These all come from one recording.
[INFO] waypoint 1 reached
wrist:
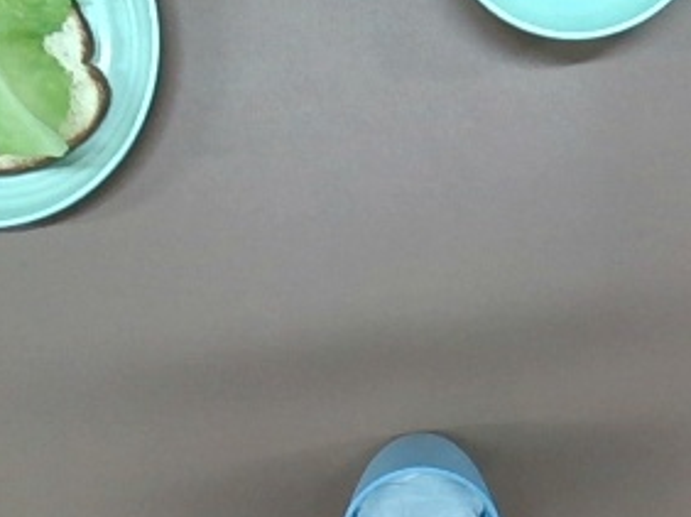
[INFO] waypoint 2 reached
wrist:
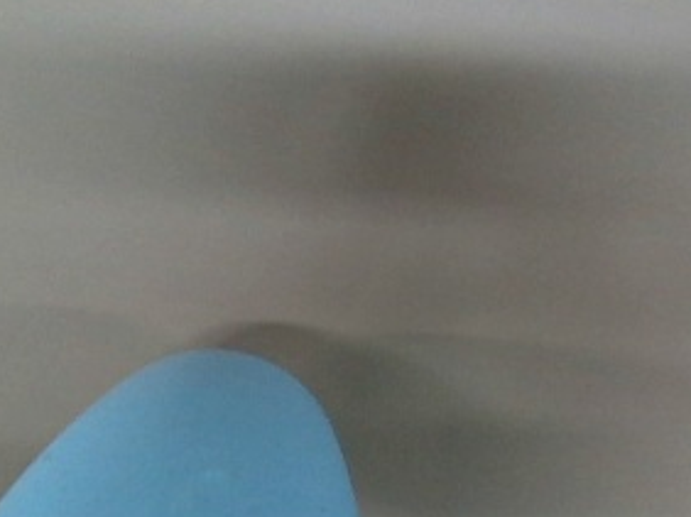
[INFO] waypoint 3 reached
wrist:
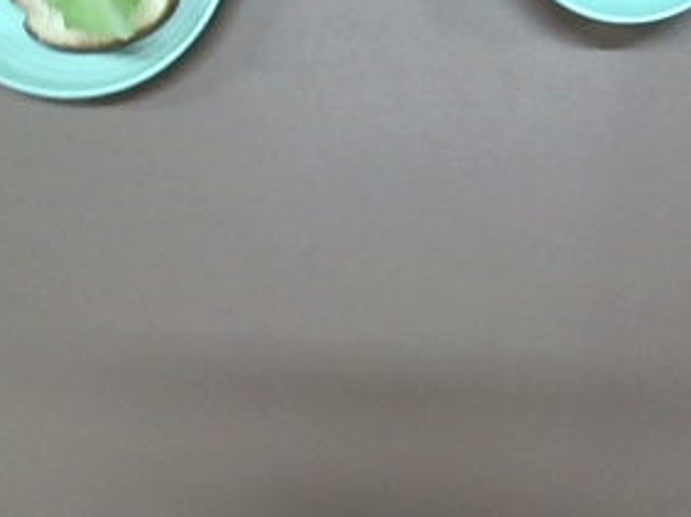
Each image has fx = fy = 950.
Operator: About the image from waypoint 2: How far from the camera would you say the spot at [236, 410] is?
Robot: 0.181m from the camera.
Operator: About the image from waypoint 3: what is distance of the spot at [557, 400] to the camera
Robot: About 0.578m from the camera.
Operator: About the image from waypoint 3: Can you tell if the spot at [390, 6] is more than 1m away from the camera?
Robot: no
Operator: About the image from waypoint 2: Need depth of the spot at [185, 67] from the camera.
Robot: It's 0.226m away.
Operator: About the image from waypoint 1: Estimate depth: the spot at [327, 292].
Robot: It's roughly 0.535m from the lens.
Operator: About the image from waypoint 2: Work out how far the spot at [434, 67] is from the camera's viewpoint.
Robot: Approximately 0.221m.
